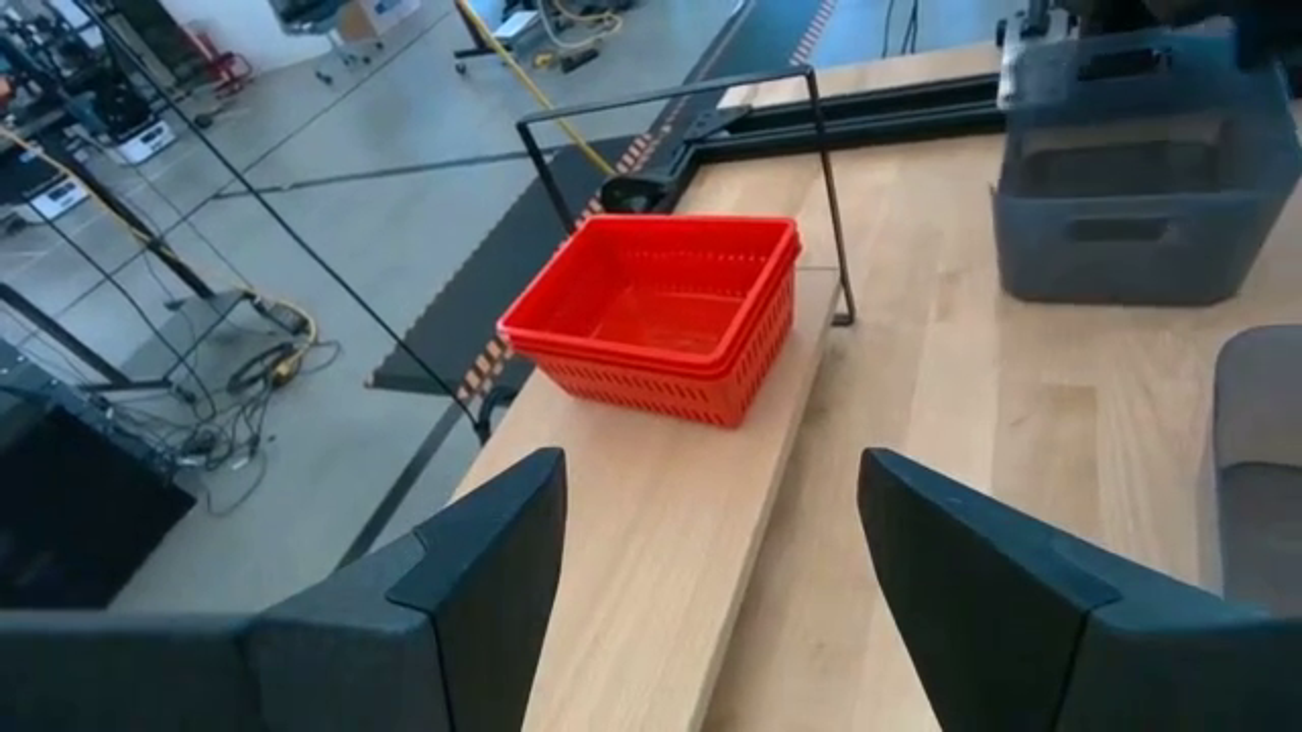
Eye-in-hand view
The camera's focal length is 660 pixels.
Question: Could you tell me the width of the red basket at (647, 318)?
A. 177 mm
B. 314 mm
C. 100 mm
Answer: A

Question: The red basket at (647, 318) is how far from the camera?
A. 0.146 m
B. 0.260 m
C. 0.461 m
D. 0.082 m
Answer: C

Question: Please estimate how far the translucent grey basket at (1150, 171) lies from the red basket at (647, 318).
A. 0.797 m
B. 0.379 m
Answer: B

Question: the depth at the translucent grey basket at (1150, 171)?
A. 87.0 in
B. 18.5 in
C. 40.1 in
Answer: B

